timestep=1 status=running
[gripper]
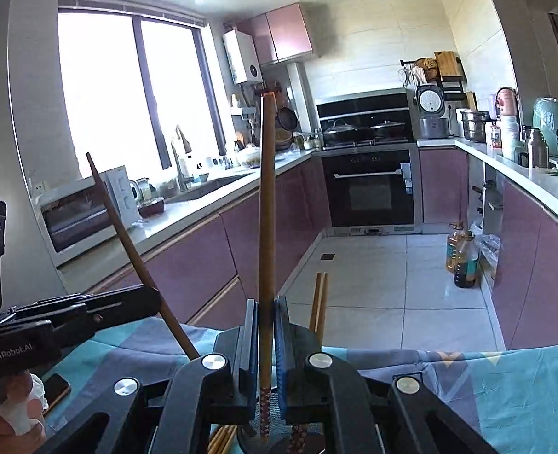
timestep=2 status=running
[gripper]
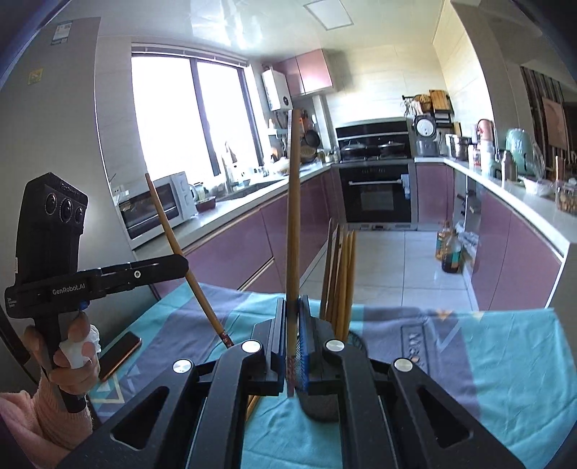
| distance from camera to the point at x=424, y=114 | 6.1 ft. |
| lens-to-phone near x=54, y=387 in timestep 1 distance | 1.1 ft. |
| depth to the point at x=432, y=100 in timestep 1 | 6.9 ft. |
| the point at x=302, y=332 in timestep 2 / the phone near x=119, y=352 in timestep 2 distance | 1.7 ft. |
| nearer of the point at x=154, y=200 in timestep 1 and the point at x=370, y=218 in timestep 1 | The point at x=154, y=200 in timestep 1. |
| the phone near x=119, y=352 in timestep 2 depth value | 1.1 ft. |
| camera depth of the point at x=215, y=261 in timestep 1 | 4.0 ft. |
